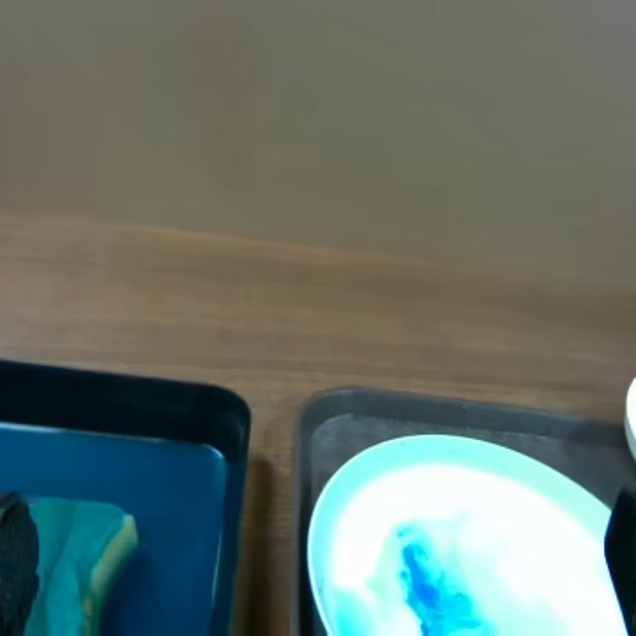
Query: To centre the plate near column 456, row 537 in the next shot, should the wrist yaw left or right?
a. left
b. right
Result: b. right
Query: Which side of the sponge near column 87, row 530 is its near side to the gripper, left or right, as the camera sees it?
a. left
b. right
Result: b. right
